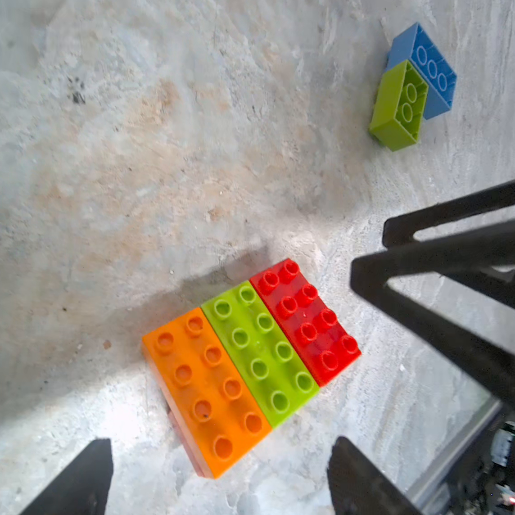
<question>Pulling the blue brick at <413, 46> toward the side edge of the photo it's closest to: right or left?
A: left
B: right</question>
<answer>B</answer>
<question>To push the blue brick at <413, 46> off the nearer of the photo's left and right edges, which side of it do I poke, right or left?
A: right
B: left</question>
<answer>B</answer>
<question>Taking the top-left corner as the origin, which would have the maximum y pixel coordinate, the blue brick at <413, 46> or the green brick at <273, 371>?
A: the green brick
B: the blue brick</question>
<answer>A</answer>
